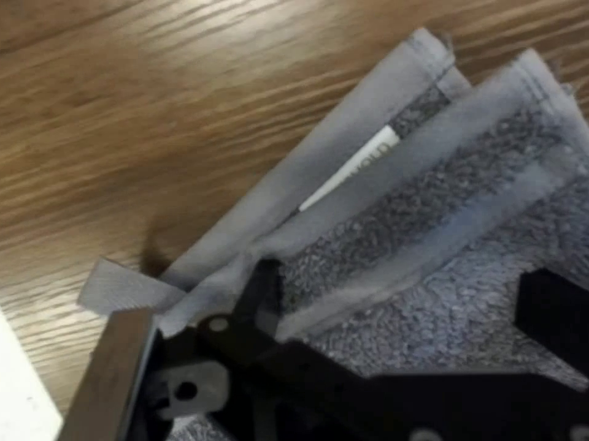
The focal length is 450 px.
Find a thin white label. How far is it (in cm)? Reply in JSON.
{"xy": [383, 141], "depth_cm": 14.1}
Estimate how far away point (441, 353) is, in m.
0.161
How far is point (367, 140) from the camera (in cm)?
14.2
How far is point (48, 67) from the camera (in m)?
0.143
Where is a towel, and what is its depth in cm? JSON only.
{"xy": [492, 199], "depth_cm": 14.2}
